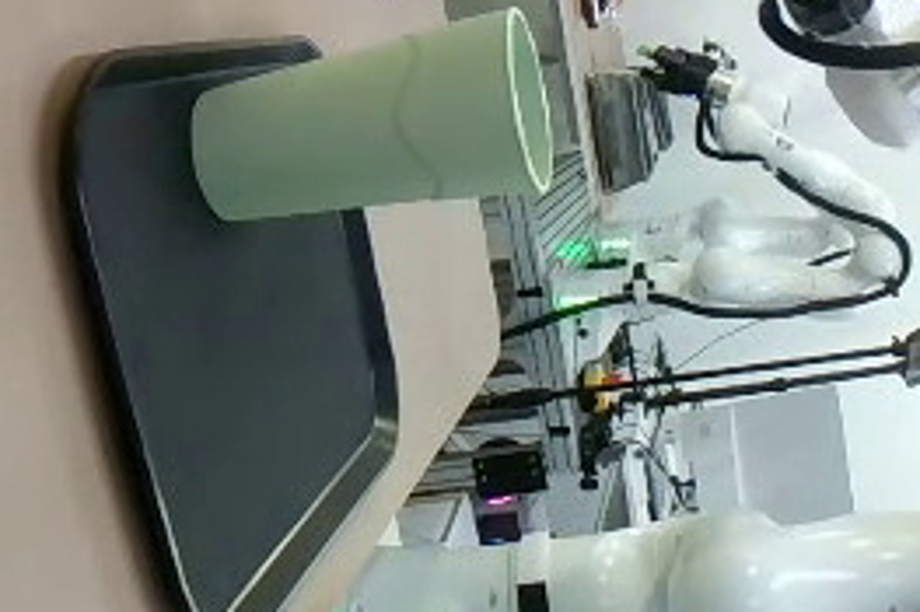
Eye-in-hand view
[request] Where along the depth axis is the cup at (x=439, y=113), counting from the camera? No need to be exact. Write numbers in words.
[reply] five hundred thirty-five millimetres
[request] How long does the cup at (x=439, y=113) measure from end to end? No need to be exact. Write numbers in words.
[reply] one hundred sixty-nine millimetres
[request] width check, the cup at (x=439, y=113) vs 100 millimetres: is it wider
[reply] no
